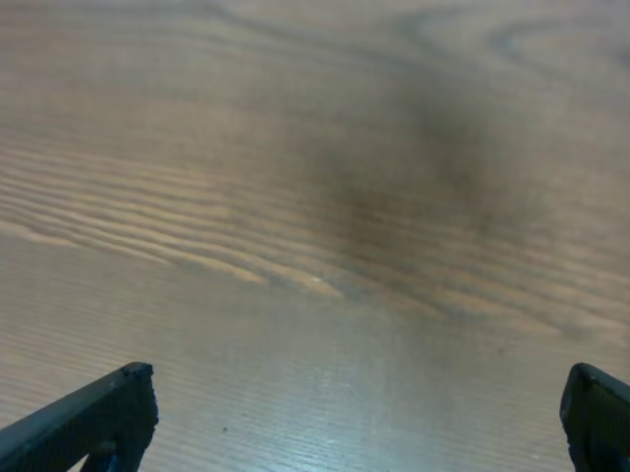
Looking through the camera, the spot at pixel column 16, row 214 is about 14.7in away.
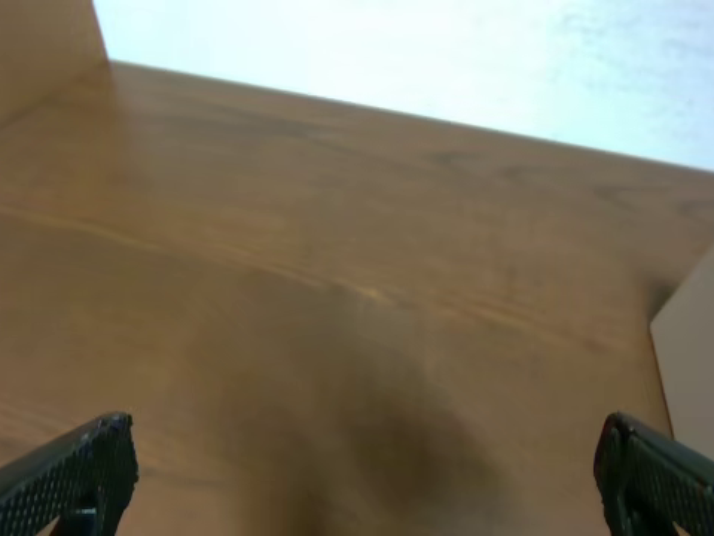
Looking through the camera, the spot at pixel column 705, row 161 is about 23.8in away.
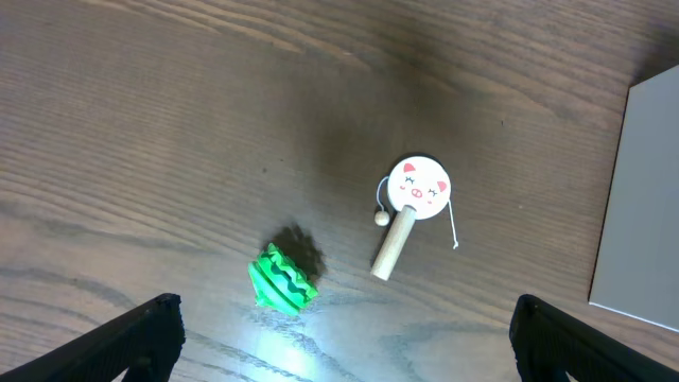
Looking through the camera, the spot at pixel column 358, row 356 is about 10.7in away.
